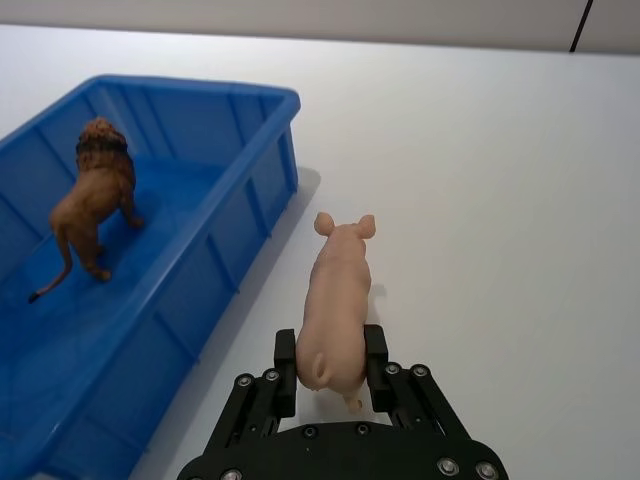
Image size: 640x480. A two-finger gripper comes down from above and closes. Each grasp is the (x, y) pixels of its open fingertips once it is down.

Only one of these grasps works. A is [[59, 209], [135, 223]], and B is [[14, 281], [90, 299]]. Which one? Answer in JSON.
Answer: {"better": "A", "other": "slips"}

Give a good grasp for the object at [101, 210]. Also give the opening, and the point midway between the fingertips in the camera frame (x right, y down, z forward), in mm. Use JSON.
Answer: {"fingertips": [[72, 170], [144, 179]], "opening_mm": 59, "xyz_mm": [-141, -44, 260]}

